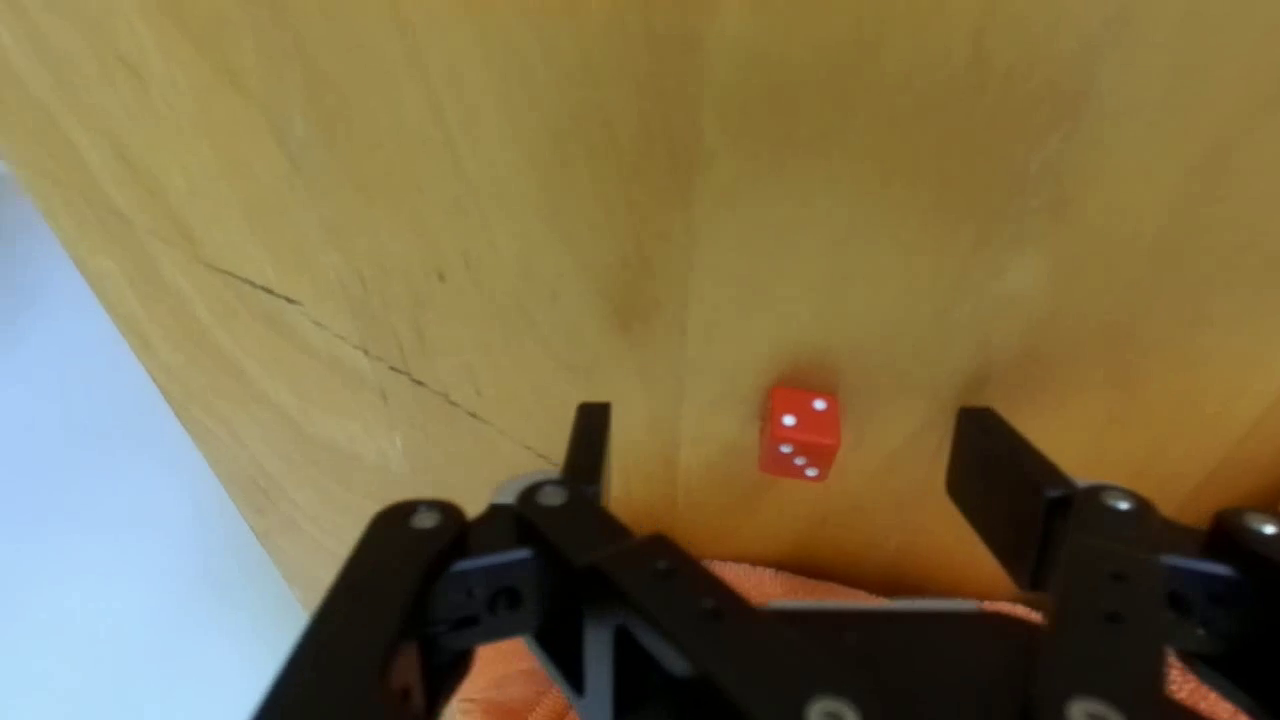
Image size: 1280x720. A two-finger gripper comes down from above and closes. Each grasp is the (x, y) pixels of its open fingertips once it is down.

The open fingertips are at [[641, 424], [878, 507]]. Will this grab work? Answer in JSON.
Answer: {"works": false, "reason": "slips"}

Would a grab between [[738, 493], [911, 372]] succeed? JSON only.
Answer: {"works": true}

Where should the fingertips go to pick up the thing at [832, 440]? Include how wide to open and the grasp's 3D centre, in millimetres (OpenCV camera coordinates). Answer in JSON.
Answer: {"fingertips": [[718, 421], [879, 436]], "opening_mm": 39, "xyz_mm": [37, 16, 176]}

